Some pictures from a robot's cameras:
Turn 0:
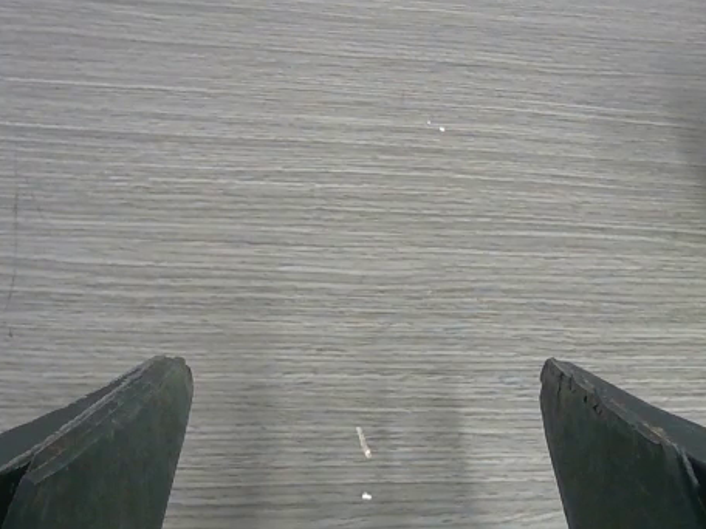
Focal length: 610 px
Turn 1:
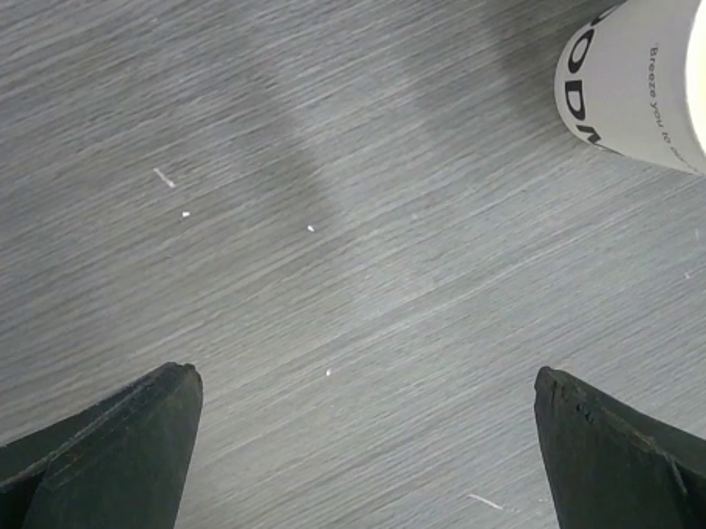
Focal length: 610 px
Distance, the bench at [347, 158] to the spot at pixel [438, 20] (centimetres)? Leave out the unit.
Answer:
7.3
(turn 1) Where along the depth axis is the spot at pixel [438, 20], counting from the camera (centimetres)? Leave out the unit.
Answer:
27.3
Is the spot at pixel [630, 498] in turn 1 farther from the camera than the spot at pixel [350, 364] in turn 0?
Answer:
No.
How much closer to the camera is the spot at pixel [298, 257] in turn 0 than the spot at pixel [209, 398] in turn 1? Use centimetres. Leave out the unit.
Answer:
6.2
